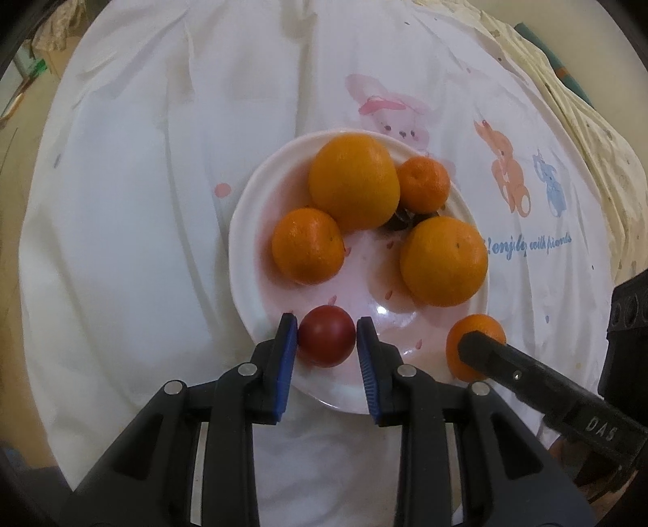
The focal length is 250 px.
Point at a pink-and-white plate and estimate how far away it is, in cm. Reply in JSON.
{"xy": [367, 288], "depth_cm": 17.0}
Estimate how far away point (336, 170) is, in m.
0.132
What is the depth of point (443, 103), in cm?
22.9
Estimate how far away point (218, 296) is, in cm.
12.9
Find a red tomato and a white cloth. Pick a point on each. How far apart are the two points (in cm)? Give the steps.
Red tomato: pixel (327, 332), depth ≈ 11.5 cm
White cloth: pixel (176, 95), depth ≈ 13.4 cm
Difference in the image plane ≈ 19.6 cm
Depth difference = 13.4 − 11.5 = 1.9 cm
Straight-line distance = √(difference in the image plane² + depth difference²) = √(19.6² + 1.9²) = 19.7 cm
